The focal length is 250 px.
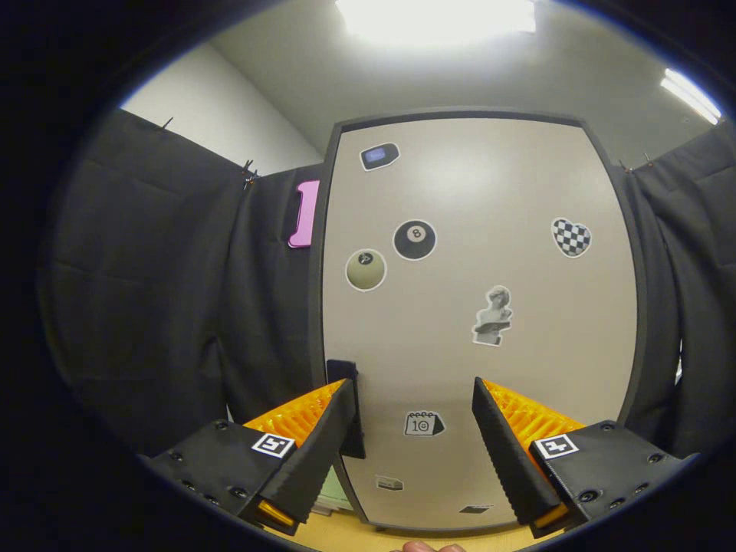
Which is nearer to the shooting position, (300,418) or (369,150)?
(300,418)

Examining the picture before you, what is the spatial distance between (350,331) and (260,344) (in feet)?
2.532

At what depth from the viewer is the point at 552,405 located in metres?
0.167

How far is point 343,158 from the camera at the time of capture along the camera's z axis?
0.955 ft

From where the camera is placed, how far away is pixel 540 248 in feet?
0.654

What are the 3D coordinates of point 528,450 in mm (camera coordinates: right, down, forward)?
(55, 75, 53)

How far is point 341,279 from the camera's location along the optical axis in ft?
0.854

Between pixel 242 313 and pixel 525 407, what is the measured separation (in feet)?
3.315

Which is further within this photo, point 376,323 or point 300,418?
point 376,323

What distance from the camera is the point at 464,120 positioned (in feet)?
0.812

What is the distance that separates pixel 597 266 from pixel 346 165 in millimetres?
329

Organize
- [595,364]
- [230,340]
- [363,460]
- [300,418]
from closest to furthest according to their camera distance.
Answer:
[300,418], [595,364], [363,460], [230,340]

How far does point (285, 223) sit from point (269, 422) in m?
1.037

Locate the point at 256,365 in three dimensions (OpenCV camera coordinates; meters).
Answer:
(-0.456, 0.385, 0.838)

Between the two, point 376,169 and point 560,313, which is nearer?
point 560,313

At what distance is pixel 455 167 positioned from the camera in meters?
0.242

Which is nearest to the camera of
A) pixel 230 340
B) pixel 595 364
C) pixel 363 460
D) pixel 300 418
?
pixel 300 418

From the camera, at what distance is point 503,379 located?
7.64 inches

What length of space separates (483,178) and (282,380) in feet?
3.094

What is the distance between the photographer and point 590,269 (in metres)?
0.176

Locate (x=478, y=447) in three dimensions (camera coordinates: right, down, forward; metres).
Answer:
(0.110, 0.216, 0.186)

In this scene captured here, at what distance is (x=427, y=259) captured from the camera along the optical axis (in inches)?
9.29

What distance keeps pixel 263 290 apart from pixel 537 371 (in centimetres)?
95.1
